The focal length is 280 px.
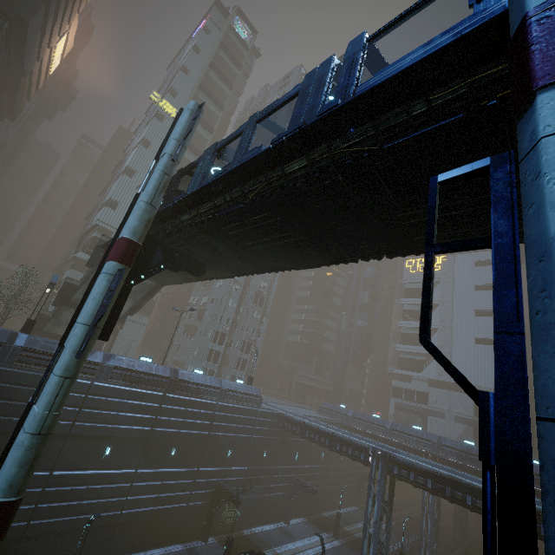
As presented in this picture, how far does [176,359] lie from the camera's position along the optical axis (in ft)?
160

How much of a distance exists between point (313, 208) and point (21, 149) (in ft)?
353

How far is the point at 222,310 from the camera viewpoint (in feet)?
152

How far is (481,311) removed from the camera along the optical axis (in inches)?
2349

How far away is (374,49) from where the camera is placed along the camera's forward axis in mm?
7746

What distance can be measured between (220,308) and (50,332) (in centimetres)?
2287

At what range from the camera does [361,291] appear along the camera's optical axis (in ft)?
246

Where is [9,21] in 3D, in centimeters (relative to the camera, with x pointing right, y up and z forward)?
(-2948, 2815, 3048)

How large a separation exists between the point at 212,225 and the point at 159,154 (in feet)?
19.3

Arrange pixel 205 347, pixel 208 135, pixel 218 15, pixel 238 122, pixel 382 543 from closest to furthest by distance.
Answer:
1. pixel 382 543
2. pixel 205 347
3. pixel 208 135
4. pixel 218 15
5. pixel 238 122

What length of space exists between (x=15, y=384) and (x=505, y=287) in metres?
25.9

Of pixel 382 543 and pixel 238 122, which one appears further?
pixel 238 122

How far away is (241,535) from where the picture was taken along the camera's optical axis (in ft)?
94.4

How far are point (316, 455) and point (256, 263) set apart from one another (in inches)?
1482

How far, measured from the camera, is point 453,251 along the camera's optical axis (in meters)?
2.59

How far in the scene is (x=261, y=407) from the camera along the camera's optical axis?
33.6 meters

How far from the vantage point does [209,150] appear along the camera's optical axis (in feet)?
40.5

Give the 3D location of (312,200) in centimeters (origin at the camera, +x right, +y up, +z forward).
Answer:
(97, 212, 765)

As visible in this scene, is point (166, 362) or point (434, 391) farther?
point (434, 391)

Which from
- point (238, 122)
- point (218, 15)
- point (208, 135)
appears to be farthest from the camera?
point (238, 122)

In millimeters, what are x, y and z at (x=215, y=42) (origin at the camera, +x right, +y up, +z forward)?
(-12554, 47496, 56188)

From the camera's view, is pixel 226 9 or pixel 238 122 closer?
pixel 226 9

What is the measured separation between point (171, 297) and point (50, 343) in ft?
124
